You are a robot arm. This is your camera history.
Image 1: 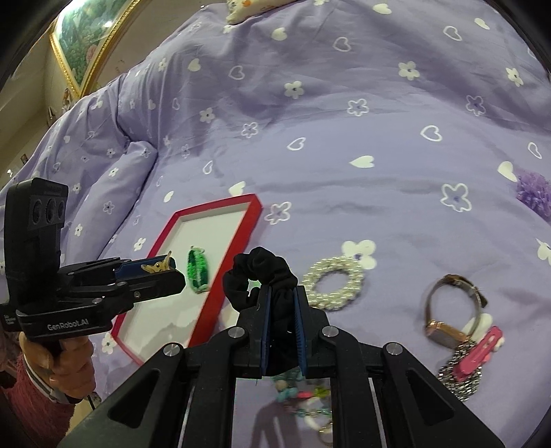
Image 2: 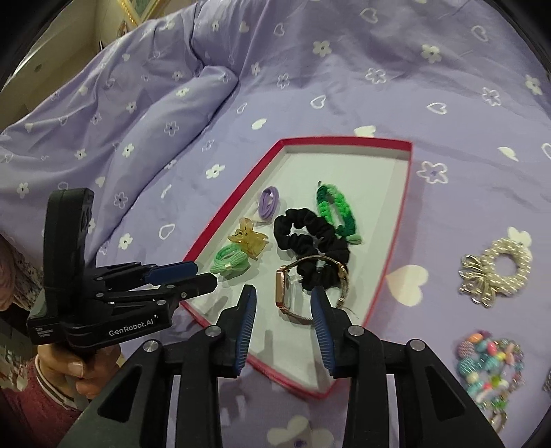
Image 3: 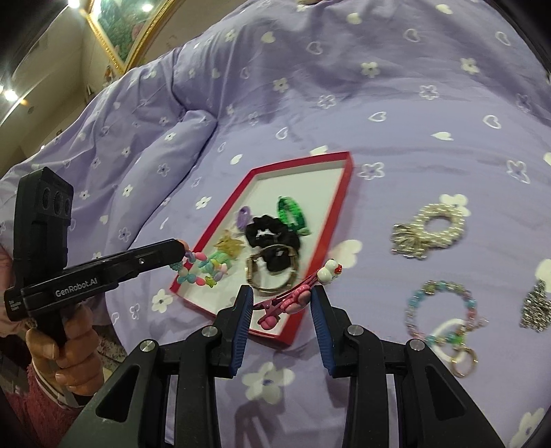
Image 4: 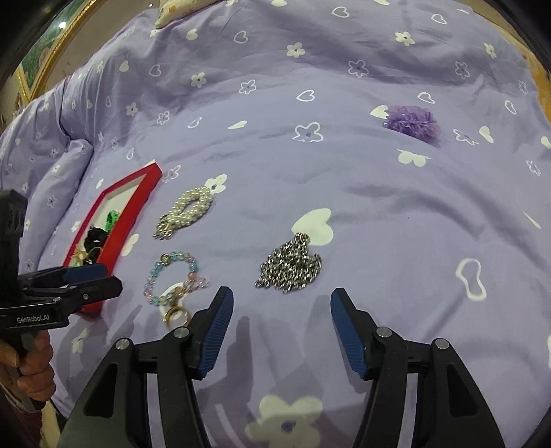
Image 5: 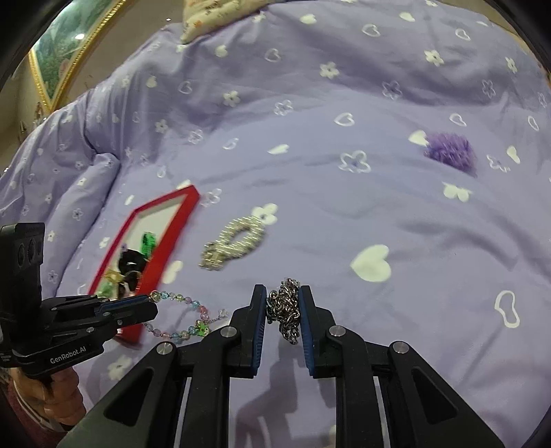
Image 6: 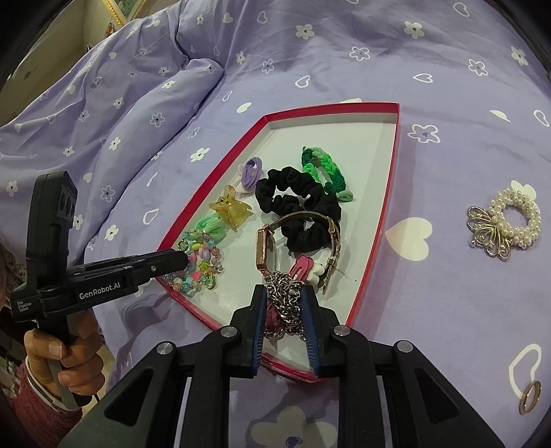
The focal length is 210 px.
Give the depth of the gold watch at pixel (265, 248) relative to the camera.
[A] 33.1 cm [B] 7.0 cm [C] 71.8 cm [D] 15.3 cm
D

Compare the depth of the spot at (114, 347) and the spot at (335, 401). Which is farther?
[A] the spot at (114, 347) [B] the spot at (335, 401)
A

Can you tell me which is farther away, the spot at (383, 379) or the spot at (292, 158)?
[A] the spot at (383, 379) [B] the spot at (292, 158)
B

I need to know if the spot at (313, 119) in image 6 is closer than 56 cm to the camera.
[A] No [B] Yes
B

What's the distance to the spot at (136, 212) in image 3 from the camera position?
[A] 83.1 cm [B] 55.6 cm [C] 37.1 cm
B

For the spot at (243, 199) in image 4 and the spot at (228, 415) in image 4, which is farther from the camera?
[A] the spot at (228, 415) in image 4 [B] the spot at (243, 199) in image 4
B

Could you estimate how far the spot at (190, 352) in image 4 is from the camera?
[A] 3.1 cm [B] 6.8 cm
B

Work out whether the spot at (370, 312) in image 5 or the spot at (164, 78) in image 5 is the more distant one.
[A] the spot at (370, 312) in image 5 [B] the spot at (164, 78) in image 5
B

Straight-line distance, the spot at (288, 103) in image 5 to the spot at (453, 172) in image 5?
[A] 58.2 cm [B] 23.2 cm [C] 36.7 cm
C

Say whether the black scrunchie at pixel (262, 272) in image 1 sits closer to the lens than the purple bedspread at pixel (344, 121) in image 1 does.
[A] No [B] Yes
B

